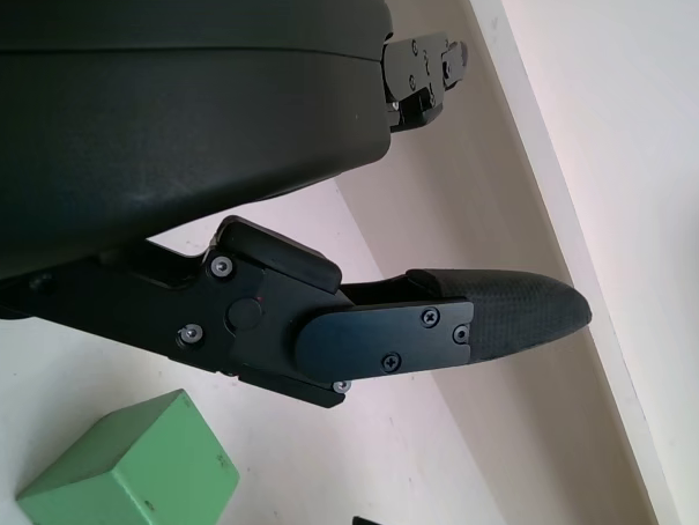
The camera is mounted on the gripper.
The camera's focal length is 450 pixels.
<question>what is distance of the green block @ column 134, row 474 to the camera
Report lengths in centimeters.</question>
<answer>14.1 cm</answer>
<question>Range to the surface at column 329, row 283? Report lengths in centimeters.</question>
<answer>8.4 cm</answer>
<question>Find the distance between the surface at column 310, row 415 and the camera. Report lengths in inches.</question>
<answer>11.8 in</answer>
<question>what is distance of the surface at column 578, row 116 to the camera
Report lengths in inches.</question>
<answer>17.9 in</answer>
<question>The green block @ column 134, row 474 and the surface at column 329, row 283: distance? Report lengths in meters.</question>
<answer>0.105 m</answer>
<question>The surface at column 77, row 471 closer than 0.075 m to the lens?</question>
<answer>no</answer>
